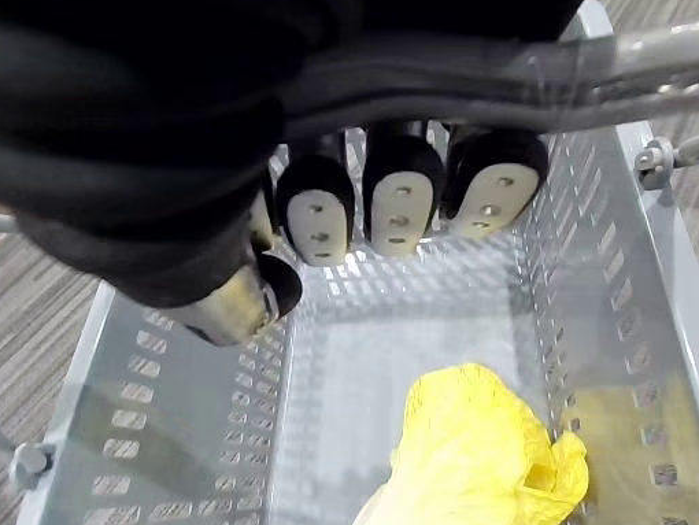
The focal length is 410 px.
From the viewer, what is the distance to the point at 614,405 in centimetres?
16.3

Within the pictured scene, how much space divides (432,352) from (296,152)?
265 millimetres

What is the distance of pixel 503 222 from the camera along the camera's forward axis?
0.334 ft

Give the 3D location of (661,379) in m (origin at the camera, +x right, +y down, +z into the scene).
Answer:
(0.093, 0.035, 0.130)

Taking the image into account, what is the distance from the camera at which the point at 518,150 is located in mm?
80

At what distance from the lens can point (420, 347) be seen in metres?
0.328

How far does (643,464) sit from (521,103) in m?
0.134

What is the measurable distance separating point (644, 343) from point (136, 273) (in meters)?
0.152

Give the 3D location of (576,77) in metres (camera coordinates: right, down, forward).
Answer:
(0.034, -0.028, 0.066)

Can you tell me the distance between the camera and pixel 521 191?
0.089 metres

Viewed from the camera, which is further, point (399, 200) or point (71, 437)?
point (71, 437)

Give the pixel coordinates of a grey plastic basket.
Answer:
(162, 472)

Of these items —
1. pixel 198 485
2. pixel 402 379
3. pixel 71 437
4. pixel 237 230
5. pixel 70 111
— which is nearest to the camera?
pixel 70 111

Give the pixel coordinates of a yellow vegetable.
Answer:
(469, 487)

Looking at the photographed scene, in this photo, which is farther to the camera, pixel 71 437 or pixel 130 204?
pixel 71 437

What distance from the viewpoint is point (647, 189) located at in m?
0.149

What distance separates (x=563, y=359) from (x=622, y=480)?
0.075 m

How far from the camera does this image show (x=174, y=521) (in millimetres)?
213

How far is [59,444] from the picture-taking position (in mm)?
155
